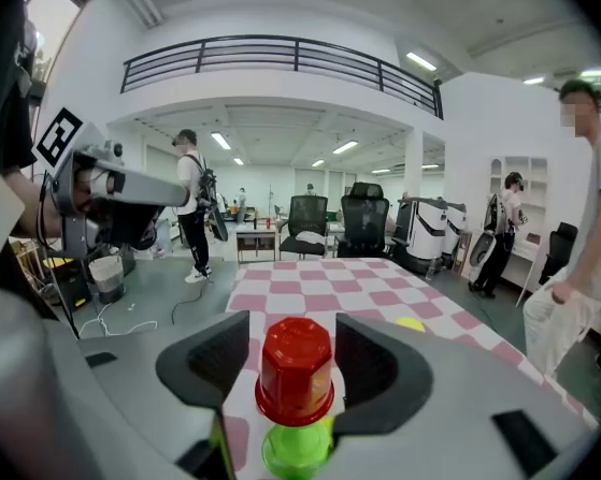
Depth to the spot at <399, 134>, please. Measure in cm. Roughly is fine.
Approximately 307cm.

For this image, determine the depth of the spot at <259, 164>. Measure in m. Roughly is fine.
4.83m.

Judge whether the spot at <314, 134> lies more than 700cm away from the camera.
no

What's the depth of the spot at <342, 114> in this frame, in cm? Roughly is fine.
Estimated at 260cm.

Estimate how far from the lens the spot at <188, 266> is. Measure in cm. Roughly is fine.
Approximately 218cm.

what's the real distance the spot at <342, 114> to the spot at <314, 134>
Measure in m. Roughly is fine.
Just about 1.16m.

